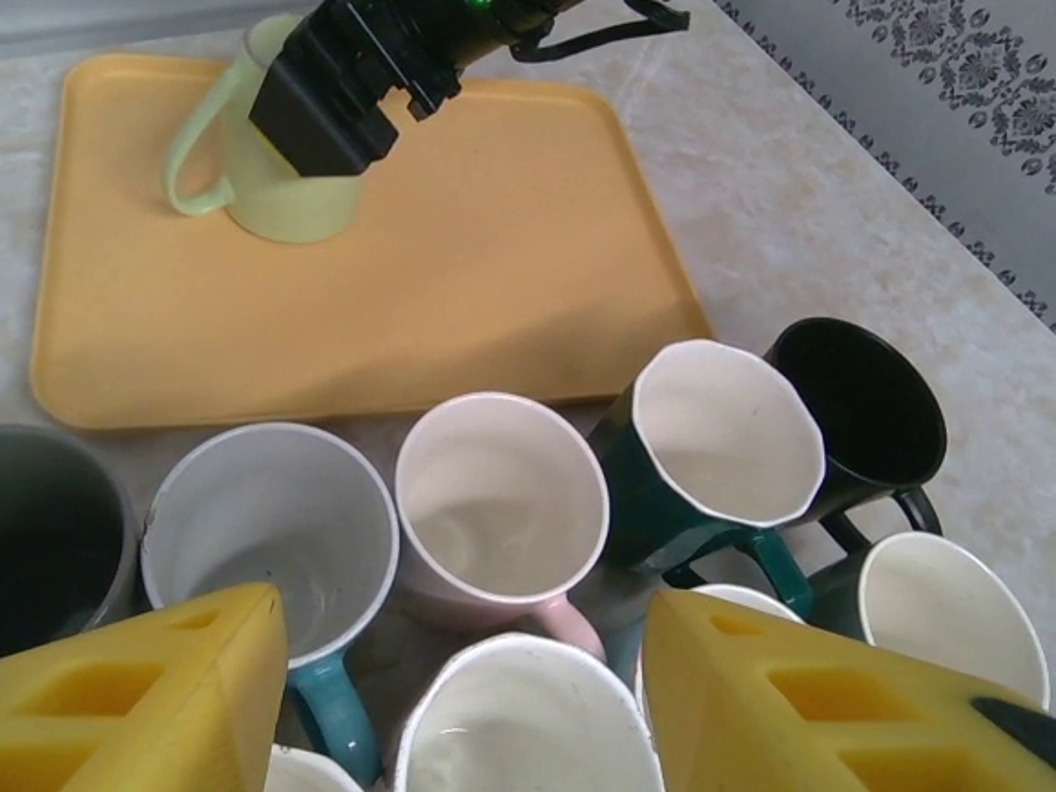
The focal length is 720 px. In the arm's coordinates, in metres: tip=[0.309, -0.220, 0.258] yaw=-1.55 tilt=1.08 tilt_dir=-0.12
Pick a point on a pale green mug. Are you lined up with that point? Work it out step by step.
Pale green mug: at (300, 208)
Where the gripper would land if it went straight down: (332, 753)
Error right in the picture ≈ -0.043 m
Error up in the picture ≈ 0.270 m
Picture right, in the arm's axes = (cos(yaw), sin(yaw)) = (cos(-1.55), sin(-1.55)) = (0.021, -1.000)
Picture up, in the arm's axes = (-sin(yaw), cos(yaw)) = (1.000, 0.021)
Move = error right × picture right + error up × picture up = -0.043 × (0.021, -1.000) + 0.270 × (1.000, 0.021) = (0.269, 0.049) m
New position = tip + move = (0.309, -0.220) + (0.269, 0.049) = (0.578, -0.171) m
Distance to move = √(0.269² + 0.049²) = 0.273 m
Lined up (within 0.02 m)? 0.273 ≥ 0.02, so no
